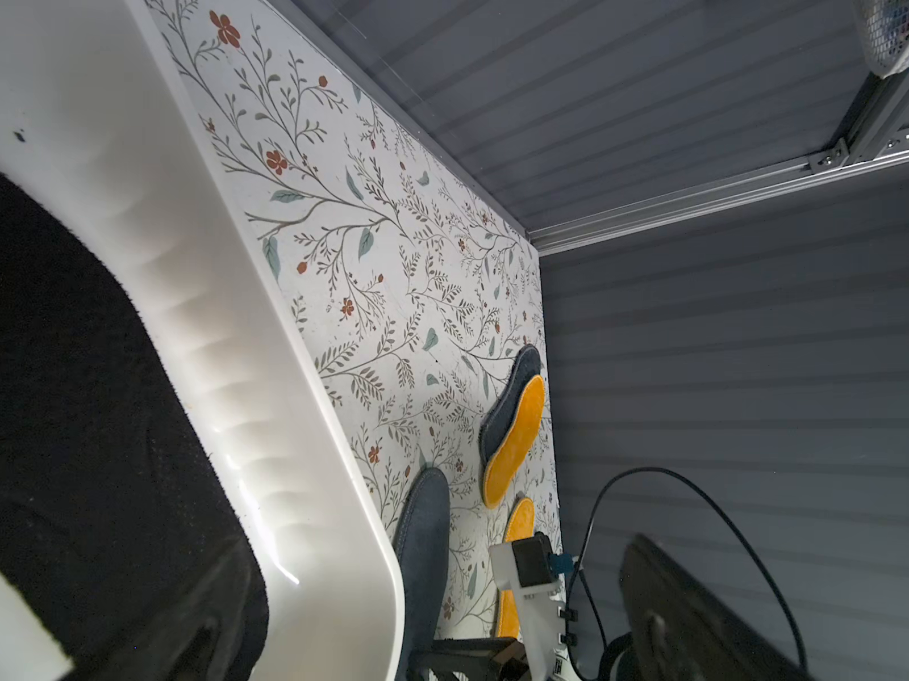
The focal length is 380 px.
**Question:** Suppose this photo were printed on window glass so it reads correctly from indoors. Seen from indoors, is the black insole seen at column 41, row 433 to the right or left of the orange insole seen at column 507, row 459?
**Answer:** left

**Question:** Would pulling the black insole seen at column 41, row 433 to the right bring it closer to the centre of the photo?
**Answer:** yes

